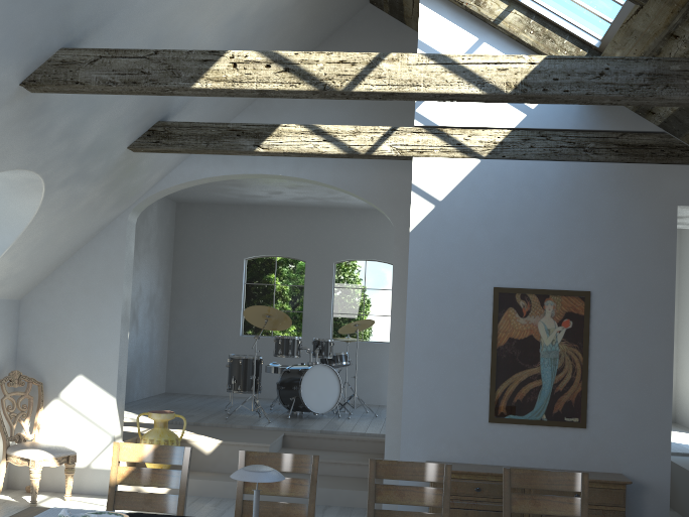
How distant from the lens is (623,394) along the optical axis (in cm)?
683

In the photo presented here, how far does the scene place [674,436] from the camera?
36.6ft

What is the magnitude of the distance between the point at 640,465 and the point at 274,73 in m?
4.05

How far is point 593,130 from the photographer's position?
703 cm

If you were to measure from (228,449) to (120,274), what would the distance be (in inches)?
82.9

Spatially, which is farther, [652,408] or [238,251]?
[238,251]

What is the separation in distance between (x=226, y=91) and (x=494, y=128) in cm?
262

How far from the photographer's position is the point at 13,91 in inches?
212

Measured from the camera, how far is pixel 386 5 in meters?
8.29

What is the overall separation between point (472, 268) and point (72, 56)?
337 centimetres

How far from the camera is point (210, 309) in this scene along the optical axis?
13.7 meters

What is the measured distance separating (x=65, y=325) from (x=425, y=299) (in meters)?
3.68

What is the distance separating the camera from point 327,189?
1171 centimetres

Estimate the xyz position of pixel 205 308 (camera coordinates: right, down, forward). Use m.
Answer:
(-2.13, 0.78, 13.70)

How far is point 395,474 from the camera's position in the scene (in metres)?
5.03

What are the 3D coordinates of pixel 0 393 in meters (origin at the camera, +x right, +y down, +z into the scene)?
(-3.21, 1.26, 8.28)

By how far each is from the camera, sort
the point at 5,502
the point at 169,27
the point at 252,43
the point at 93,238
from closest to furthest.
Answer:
the point at 169,27, the point at 252,43, the point at 5,502, the point at 93,238

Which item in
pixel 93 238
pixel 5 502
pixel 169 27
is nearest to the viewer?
pixel 169 27

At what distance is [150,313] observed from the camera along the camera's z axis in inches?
503

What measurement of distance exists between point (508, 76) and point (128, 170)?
390cm

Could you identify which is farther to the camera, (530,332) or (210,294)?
(210,294)

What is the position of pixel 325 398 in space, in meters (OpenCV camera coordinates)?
(-0.24, 1.76, 11.20)
